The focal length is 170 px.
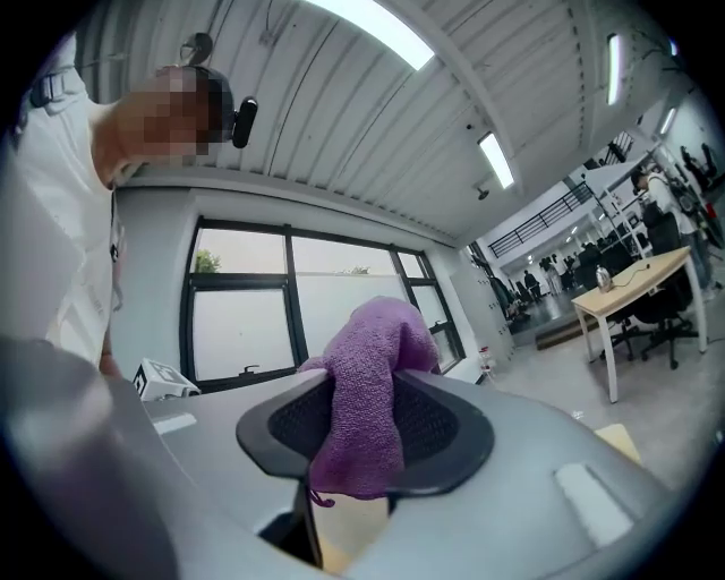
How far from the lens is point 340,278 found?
200.9cm

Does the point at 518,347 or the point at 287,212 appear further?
the point at 518,347

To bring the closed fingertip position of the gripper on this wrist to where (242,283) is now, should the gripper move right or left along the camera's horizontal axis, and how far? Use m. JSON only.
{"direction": "left", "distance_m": 1.049}

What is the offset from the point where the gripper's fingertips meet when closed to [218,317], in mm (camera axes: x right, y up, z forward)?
(-1161, -198, 995)

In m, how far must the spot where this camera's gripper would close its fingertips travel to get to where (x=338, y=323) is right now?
1.677

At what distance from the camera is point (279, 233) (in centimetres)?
175.7

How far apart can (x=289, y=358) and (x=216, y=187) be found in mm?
1704

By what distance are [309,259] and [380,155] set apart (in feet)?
4.649

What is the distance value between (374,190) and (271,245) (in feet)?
4.756

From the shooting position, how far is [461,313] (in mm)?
2710

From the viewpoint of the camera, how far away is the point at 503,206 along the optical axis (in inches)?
118.55

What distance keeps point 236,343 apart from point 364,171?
2.142 m

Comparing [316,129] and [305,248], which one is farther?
[305,248]

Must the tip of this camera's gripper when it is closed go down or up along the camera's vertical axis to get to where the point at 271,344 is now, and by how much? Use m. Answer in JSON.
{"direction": "down", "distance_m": 0.433}

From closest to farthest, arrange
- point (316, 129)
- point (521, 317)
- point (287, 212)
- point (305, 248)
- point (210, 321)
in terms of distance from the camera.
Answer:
point (210, 321)
point (316, 129)
point (287, 212)
point (305, 248)
point (521, 317)

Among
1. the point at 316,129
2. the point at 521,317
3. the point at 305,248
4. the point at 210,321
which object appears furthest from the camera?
the point at 521,317

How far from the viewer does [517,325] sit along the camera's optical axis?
323.1 cm

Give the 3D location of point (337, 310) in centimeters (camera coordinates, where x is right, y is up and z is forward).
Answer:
(-30.1, -26.3, 178.8)

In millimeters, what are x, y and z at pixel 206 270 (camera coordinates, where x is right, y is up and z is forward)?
(-1392, 140, 1182)

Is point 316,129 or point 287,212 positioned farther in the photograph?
point 287,212

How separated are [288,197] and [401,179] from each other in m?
1.419

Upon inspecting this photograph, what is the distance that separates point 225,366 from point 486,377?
10.768 feet

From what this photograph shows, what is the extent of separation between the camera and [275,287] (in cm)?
148.7

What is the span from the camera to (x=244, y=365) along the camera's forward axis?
1.083 meters

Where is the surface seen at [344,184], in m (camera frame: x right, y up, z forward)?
(-0.246, 1.228, 1.875)

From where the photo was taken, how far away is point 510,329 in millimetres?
3230

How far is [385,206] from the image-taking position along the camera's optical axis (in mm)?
2415
